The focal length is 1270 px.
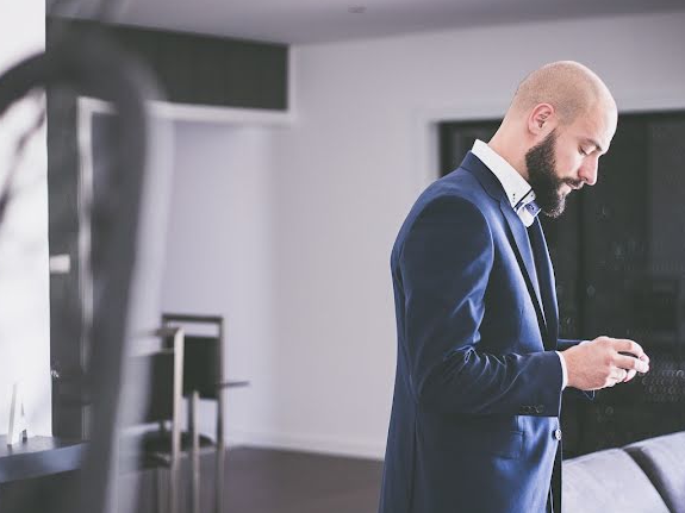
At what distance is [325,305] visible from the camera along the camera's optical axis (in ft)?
27.2

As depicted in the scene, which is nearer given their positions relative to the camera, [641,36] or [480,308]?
[480,308]

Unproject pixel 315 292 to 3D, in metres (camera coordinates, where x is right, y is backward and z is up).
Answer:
(-0.18, -8.33, -0.23)

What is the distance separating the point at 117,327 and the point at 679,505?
128 inches

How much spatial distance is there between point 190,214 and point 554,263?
2.78m

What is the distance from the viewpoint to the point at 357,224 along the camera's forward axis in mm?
8089

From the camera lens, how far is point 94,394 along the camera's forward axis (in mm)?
345

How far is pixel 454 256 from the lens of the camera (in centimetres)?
186

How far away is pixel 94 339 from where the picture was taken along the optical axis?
13.6 inches

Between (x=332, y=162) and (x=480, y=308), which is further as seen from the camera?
(x=332, y=162)

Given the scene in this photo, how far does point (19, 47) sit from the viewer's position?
312 cm

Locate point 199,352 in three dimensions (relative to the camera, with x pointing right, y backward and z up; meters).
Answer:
(-0.65, -5.79, -0.44)

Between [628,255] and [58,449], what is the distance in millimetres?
5073

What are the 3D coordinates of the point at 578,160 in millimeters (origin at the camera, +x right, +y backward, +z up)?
(374, -2005, 153)

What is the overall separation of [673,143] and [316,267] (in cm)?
251

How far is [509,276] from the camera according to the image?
193 cm

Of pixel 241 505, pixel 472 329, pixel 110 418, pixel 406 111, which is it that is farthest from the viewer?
pixel 406 111

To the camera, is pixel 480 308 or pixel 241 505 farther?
pixel 241 505

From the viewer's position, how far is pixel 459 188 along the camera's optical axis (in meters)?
1.92

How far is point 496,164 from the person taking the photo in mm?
2019

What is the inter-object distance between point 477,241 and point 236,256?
6851 millimetres

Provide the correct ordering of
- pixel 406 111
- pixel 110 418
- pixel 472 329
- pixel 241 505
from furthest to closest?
1. pixel 406 111
2. pixel 241 505
3. pixel 472 329
4. pixel 110 418

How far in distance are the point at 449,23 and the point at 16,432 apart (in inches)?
207
